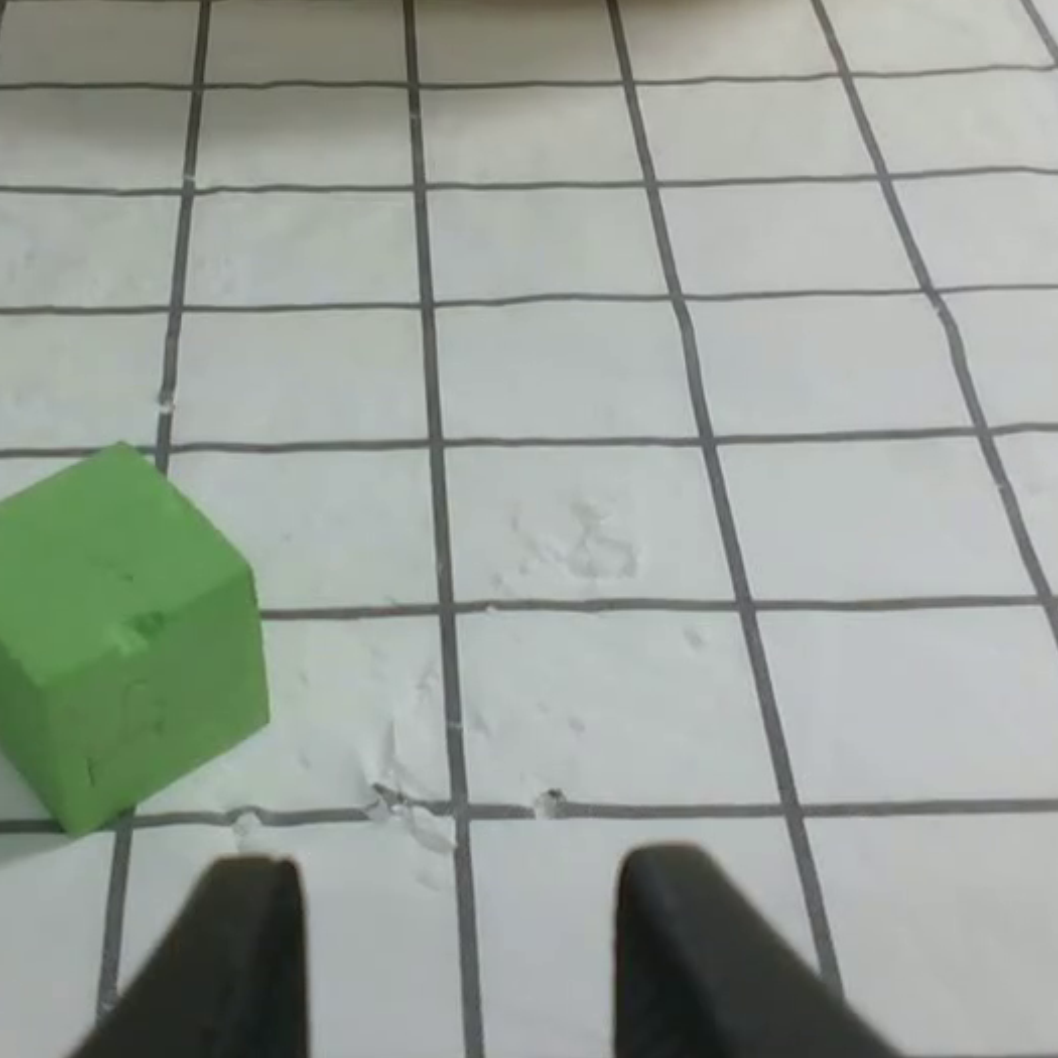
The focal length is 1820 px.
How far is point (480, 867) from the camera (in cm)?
25.5
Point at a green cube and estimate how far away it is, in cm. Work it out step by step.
Pixel: (95, 605)
Edges: (22, 491), (189, 769)
Size in the image = sqrt((189 - 22)^2 + (769 - 491)^2) = 324 px
Real size ≈ 4.6 cm
Depth = focal length * real size / size in the image = 1820 * 4.6 / 324 = 25.8 cm
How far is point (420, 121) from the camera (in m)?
0.393
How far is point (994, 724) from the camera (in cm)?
27.3
